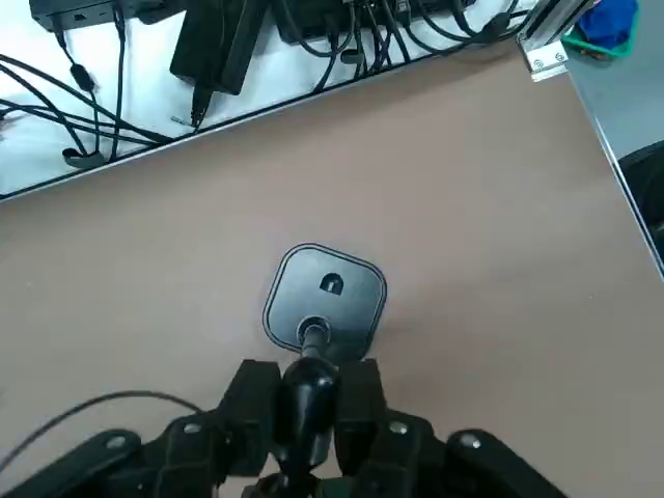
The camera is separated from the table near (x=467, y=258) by 48 cm.
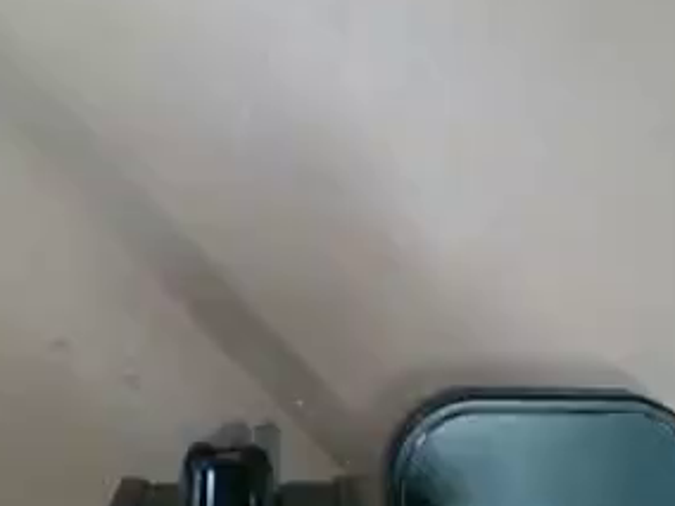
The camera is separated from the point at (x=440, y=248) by 35 cm.
